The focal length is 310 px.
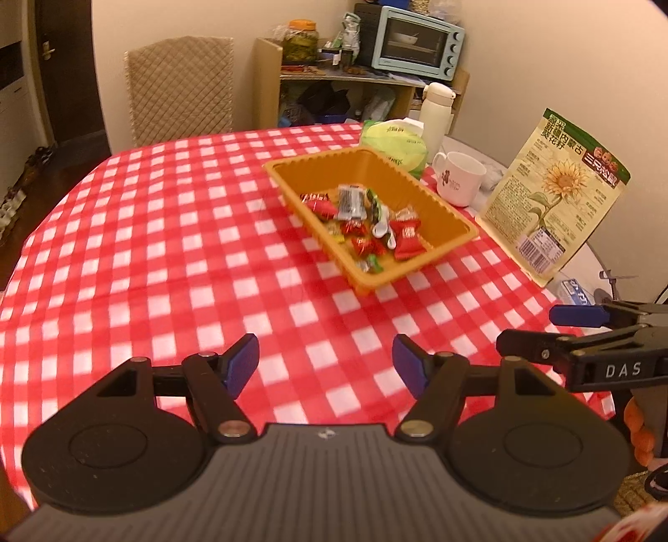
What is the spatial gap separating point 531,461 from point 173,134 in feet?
4.448

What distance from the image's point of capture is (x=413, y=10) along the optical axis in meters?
0.962

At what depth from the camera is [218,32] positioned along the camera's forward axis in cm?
101.1

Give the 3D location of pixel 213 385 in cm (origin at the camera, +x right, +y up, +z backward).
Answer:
(-3.1, -3.4, -7.7)

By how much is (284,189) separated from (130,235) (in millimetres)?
252

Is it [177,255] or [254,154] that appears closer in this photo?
[177,255]

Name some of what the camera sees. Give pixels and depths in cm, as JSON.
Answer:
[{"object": "padded chair", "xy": [180, 84], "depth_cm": 96.7}, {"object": "orange plastic tray", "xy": [434, 196], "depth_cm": 45.4}, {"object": "white mug", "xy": [459, 184], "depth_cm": 52.4}, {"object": "sunflower-seed bag", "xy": [555, 196], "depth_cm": 40.4}]

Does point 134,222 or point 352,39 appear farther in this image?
point 352,39

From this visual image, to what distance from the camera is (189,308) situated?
34.2 cm

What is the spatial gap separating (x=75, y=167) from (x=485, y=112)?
284.4 centimetres

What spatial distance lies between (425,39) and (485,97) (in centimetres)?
37.8

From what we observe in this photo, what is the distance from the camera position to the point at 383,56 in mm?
1086

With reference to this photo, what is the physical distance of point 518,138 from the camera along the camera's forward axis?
1.049 metres

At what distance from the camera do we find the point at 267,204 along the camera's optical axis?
0.495 metres

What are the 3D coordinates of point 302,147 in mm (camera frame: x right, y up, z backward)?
(-50, 254, -649)

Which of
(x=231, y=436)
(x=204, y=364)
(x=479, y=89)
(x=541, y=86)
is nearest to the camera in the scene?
(x=231, y=436)

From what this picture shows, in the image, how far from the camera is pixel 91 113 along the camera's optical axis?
203.9cm

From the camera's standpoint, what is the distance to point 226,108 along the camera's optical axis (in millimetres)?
1117
